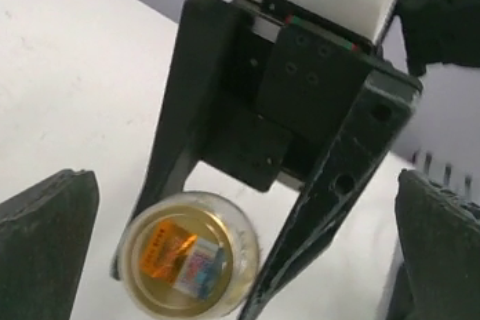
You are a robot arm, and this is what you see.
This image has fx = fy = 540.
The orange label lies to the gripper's left.
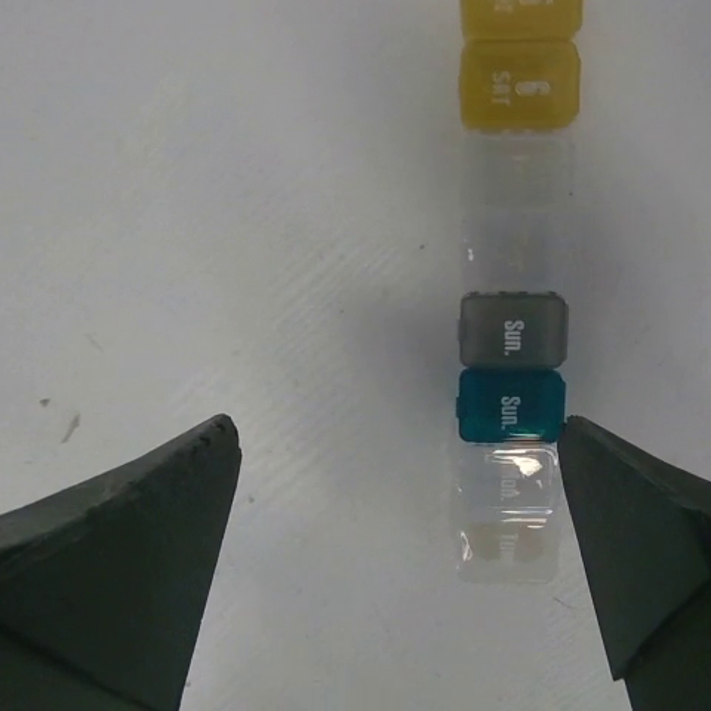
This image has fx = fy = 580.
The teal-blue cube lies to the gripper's right.
